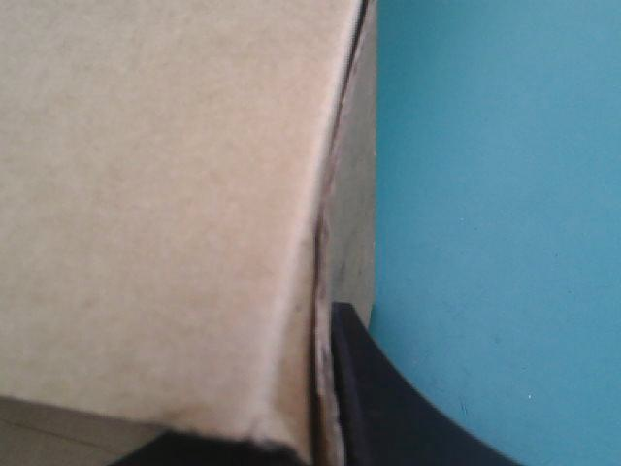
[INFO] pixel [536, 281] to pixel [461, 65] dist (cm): 15.4
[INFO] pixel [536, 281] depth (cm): 26.0
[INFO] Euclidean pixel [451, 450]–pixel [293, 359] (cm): 2.6
